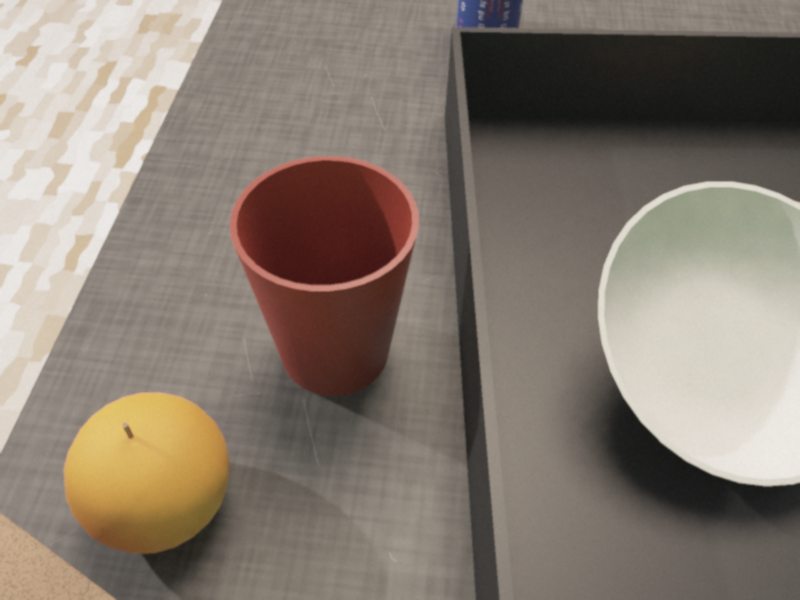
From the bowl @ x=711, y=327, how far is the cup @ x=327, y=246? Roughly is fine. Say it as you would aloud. two hundred seventeen millimetres
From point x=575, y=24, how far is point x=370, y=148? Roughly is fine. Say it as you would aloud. two hundred forty-three millimetres
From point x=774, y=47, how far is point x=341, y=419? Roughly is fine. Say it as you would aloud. three hundred ninety-five millimetres
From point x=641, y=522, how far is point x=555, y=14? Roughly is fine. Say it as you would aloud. four hundred sixty-seven millimetres
